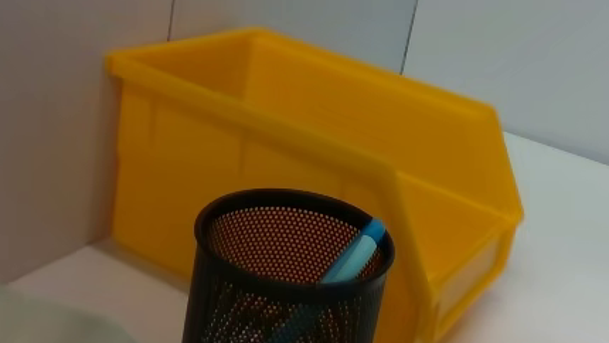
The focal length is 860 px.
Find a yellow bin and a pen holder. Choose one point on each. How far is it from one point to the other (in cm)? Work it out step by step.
Yellow bin: at (238, 109), depth ≈ 44.7 cm
Pen holder: at (269, 241), depth ≈ 39.3 cm
Offset across the image ≈ 6.3 cm
Depth offset = 44.7 - 39.3 = 5.4 cm
Straight-line distance = sqrt(offset across the image^2 + depth offset^2) = sqrt(6.3^2 + 5.4^2) = 8.3 cm
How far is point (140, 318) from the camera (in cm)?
46.1
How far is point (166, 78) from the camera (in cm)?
46.7
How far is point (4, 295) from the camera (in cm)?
36.6
